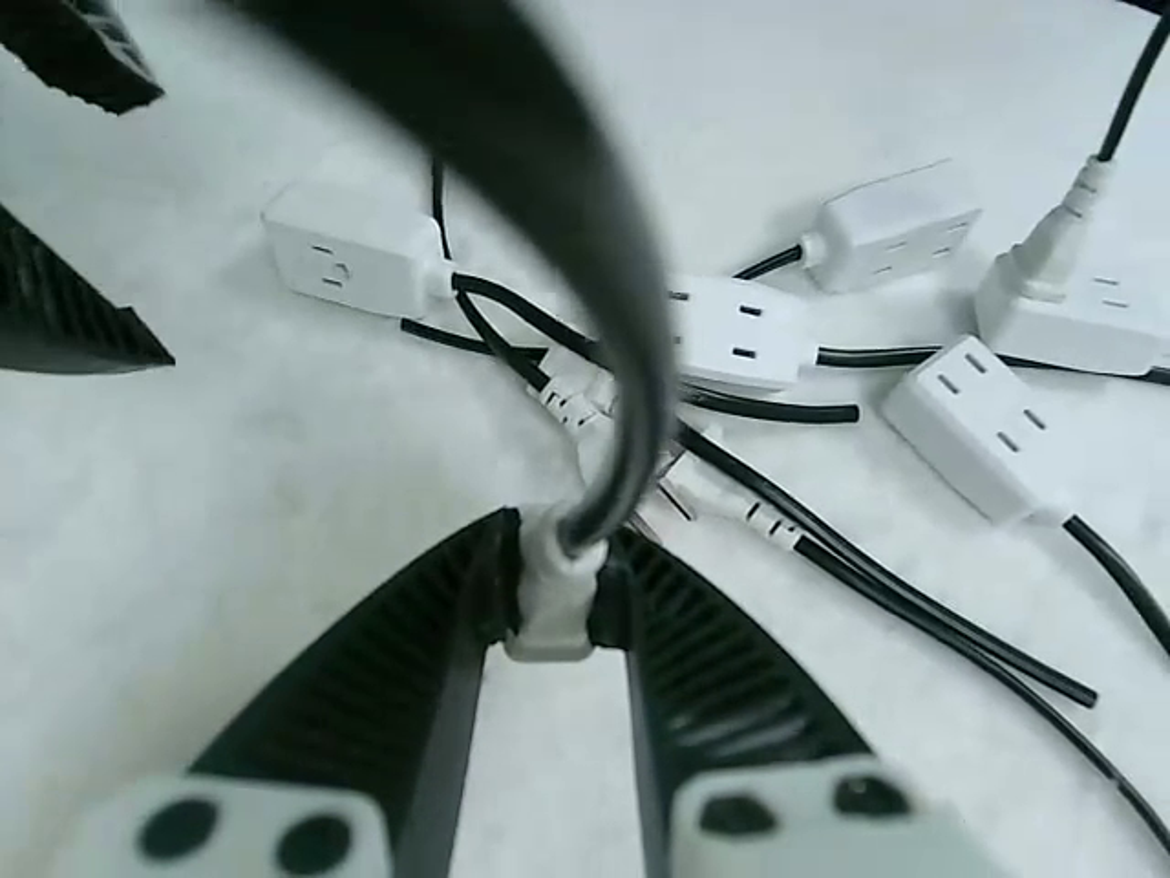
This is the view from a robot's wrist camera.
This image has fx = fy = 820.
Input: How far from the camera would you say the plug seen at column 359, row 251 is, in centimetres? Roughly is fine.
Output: The plug seen at column 359, row 251 is at a depth of 22 centimetres.
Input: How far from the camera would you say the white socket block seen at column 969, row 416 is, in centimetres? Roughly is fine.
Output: The white socket block seen at column 969, row 416 is at a depth of 22 centimetres.
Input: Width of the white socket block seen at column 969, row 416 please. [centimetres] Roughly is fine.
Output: The true width of the white socket block seen at column 969, row 416 is 3 centimetres.
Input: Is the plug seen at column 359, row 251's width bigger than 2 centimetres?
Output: Yes.
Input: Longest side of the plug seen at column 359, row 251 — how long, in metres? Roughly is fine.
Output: At full length, the plug seen at column 359, row 251 measures close to 0.05 metres.
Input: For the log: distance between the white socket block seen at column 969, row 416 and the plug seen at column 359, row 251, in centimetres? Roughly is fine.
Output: The distance of the white socket block seen at column 969, row 416 from the plug seen at column 359, row 251 is about 17 centimetres.
